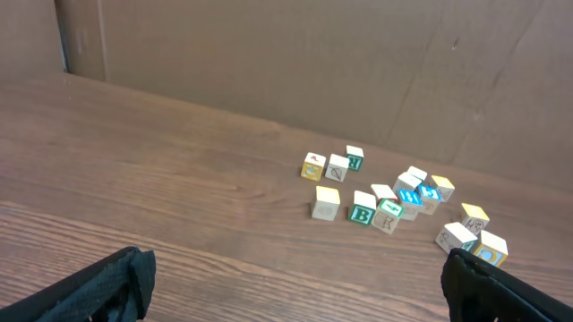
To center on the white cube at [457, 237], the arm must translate right.
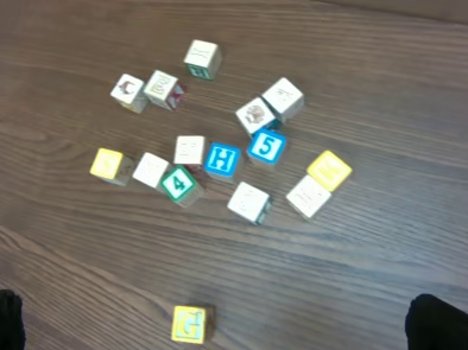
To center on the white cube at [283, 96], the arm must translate right.
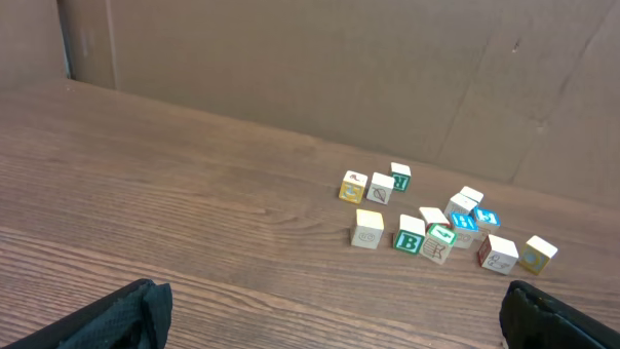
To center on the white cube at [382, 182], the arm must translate right.
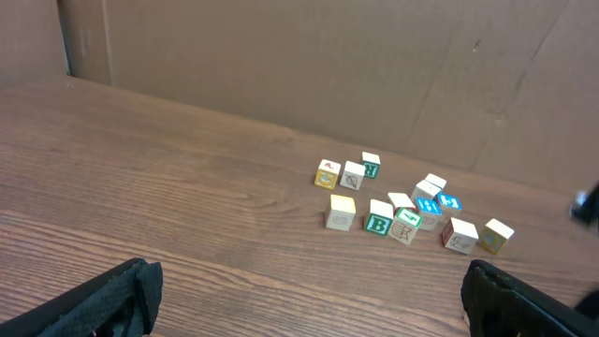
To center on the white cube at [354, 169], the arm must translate right.
